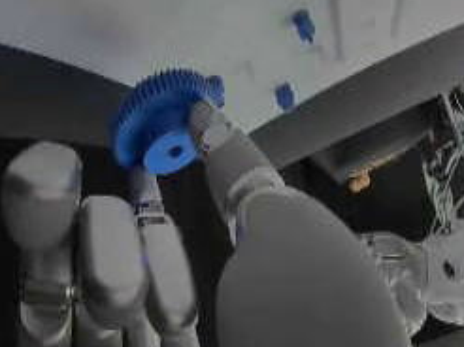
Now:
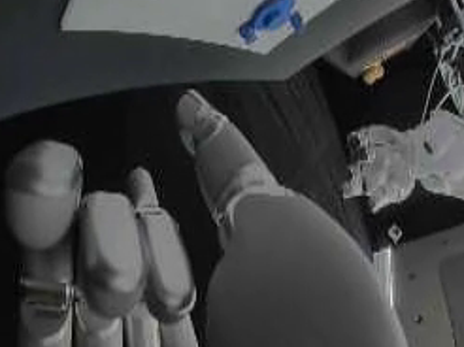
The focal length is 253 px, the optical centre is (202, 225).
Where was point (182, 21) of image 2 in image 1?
[96, 44]
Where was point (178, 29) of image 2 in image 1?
[92, 57]
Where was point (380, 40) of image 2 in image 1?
[371, 147]
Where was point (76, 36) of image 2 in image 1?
out of view
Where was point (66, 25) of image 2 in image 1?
out of view
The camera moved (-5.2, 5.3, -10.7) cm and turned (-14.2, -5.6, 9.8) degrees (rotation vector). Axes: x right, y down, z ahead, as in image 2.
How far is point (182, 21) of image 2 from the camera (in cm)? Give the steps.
Same point in image 1: (96, 44)
Lens distortion: too large to triangulate
Estimated depth ≈ 22.6 cm
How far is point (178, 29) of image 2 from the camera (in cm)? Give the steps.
Same point in image 1: (92, 57)
Lens distortion: too large to triangulate
Estimated depth ≈ 23.6 cm
